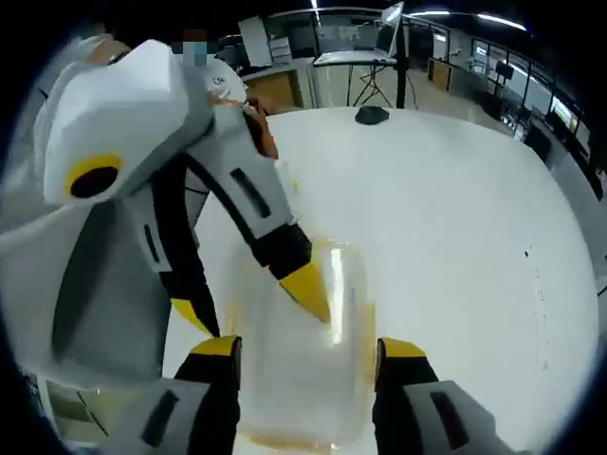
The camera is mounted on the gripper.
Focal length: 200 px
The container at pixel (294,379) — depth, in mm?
~176 mm

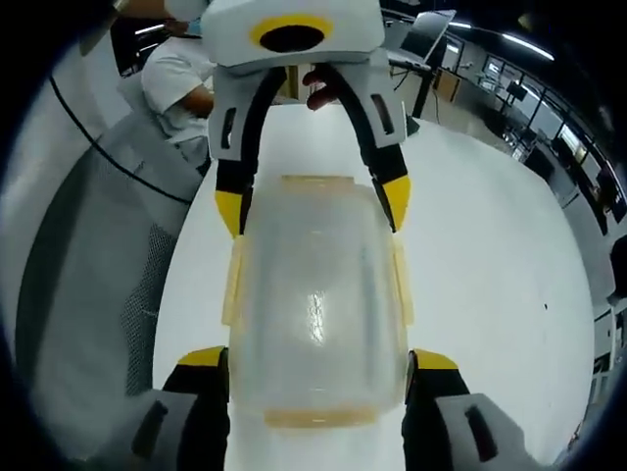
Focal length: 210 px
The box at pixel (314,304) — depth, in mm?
~162 mm

